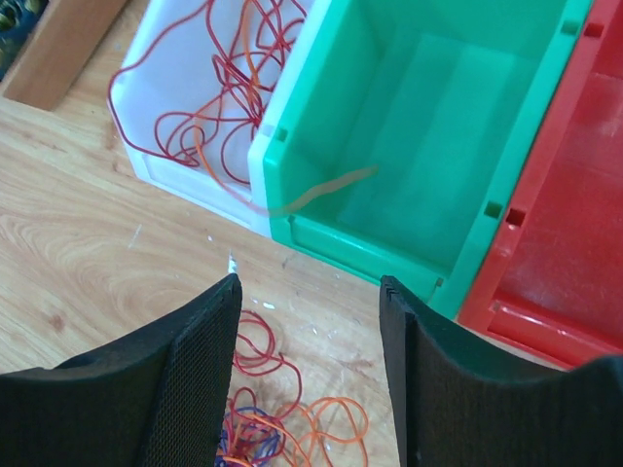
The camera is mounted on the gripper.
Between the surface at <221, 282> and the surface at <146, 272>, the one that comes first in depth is the surface at <221, 282>.
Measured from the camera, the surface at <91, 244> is 36.1cm away.
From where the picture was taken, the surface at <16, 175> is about 40.3cm away.
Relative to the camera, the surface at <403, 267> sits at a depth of 22.6cm.
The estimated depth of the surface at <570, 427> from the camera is 3.9cm.
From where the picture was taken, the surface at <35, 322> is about 37.2cm away.
